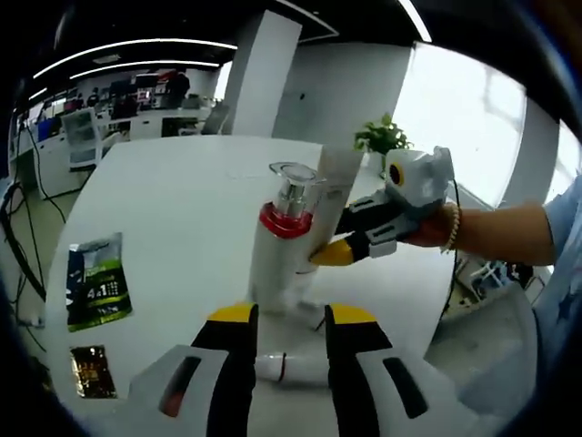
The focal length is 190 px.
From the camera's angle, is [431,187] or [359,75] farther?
[359,75]

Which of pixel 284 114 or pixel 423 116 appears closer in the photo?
pixel 423 116

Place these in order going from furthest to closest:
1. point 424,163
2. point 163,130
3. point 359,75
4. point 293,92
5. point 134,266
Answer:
1. point 293,92
2. point 359,75
3. point 163,130
4. point 134,266
5. point 424,163

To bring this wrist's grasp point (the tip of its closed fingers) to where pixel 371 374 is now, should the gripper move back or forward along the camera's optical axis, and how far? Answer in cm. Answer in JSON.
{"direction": "back", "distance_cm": 8.2}

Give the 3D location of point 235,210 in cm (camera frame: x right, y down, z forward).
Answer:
(-11.7, -1.5, 36.9)

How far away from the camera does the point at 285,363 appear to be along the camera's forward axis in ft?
0.449

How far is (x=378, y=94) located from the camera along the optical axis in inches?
82.87

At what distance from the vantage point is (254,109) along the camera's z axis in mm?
2532

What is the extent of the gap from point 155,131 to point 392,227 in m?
2.350

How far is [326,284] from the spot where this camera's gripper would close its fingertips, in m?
0.157

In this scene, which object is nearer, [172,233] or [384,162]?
[172,233]

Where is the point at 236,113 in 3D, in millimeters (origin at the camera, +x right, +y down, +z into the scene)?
(-836, -1529, 2422)

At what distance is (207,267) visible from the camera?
9.33 inches

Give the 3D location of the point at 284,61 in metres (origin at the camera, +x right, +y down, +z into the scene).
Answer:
(-0.158, -2.429, 2.253)

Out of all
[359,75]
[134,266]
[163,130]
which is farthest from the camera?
[359,75]

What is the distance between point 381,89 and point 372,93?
155 millimetres

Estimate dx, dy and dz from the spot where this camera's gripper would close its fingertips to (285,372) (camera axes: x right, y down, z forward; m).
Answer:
(-0.006, 0.087, 0.007)

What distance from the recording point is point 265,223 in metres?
0.151

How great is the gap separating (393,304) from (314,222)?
0.662 feet

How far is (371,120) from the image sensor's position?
2.302 metres

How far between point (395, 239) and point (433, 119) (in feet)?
8.347

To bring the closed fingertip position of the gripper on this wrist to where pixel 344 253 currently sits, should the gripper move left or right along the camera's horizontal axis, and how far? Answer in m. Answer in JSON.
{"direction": "right", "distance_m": 0.055}

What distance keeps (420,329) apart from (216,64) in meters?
5.257

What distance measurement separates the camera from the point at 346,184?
0.595ft

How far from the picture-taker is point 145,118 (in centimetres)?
142.3

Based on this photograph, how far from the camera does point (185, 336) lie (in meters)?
0.149

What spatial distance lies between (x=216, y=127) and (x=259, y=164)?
4.837ft
